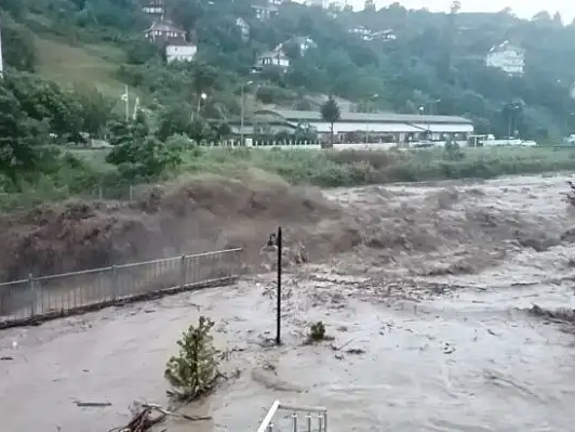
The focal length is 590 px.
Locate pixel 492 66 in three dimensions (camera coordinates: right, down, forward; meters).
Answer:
(24.59, -17.91, 71.59)

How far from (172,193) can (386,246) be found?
23.8 feet

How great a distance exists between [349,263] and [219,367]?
8923 mm

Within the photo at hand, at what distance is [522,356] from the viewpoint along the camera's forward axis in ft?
32.7

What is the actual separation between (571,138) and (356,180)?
35.4m

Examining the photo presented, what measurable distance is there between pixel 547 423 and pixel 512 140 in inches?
1854

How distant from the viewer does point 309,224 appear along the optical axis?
20869mm

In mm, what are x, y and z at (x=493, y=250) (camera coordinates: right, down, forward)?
(6710, 1127, 19435)

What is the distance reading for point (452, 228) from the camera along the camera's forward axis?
71.0 ft

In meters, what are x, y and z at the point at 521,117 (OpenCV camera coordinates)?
(21.81, -9.17, 55.62)

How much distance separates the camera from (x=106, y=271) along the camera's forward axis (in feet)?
43.1

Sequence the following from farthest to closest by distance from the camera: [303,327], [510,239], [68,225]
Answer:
[510,239], [68,225], [303,327]

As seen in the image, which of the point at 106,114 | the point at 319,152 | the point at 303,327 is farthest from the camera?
the point at 319,152

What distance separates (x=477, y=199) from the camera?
2787 centimetres

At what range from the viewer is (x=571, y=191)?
97.5 ft

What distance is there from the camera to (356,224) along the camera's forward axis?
67.5 ft

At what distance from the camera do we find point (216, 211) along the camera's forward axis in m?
20.0

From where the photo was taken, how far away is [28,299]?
505 inches

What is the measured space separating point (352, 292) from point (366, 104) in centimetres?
4052

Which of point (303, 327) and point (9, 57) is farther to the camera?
point (9, 57)

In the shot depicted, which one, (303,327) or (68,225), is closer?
(303,327)

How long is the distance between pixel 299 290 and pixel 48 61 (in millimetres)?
27541

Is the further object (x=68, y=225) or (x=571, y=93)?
(x=571, y=93)
